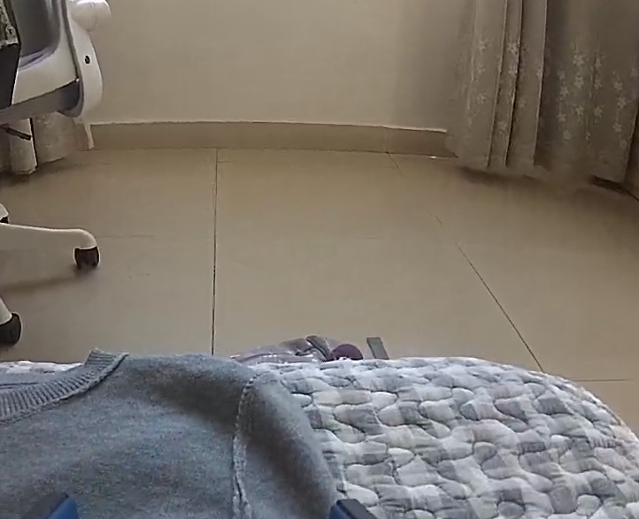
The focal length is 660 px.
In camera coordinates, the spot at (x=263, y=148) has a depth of 87.1 inches.
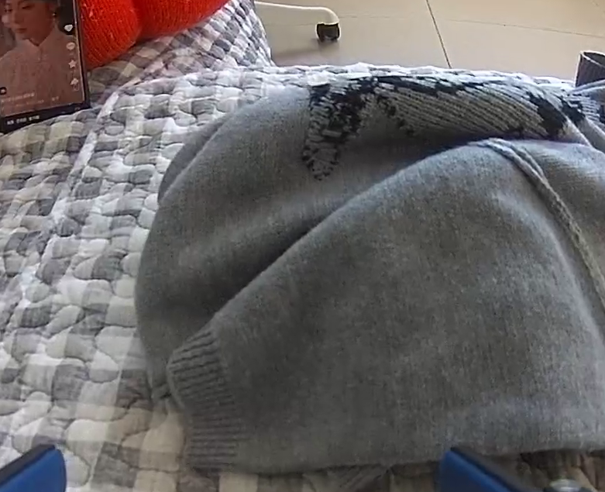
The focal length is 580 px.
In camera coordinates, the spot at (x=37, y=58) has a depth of 15.0 inches.
